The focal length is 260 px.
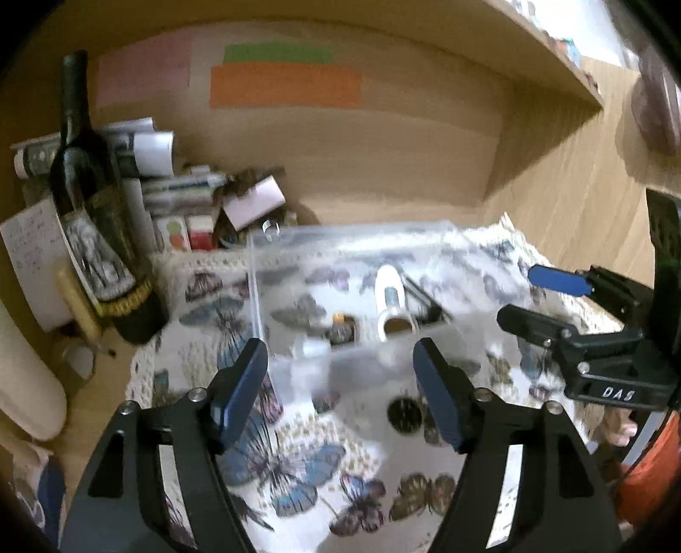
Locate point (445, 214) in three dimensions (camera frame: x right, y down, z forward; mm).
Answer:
(215, -127, 498)

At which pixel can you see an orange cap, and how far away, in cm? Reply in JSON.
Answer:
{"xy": [339, 317], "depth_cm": 26.1}

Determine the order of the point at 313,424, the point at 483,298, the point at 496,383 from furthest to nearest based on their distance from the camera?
the point at 483,298 → the point at 496,383 → the point at 313,424

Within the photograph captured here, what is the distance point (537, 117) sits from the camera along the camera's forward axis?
0.310 m

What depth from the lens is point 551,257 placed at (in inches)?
14.03

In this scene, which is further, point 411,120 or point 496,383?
point 411,120

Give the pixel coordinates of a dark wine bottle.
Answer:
(93,212)

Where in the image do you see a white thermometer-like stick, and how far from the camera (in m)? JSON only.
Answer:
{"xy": [389, 290], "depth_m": 0.289}

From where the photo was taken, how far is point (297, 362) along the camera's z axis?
14.8 centimetres

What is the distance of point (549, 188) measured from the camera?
33.4 centimetres

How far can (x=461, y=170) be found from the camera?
1.455ft

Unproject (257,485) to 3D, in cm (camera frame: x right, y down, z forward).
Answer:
(-5.8, 14.7, 13.5)

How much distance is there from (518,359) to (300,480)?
261mm

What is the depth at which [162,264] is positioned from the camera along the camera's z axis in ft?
0.784

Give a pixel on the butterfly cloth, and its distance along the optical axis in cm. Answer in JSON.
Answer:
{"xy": [298, 469], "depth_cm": 15.1}

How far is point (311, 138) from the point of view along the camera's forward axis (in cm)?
33.5

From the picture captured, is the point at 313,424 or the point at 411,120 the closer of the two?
the point at 313,424

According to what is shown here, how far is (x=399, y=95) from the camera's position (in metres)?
0.323

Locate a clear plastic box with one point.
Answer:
(341, 255)

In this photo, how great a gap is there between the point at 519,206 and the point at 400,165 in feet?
0.824

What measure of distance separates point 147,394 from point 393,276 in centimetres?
29.4

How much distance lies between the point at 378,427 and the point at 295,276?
0.668 feet
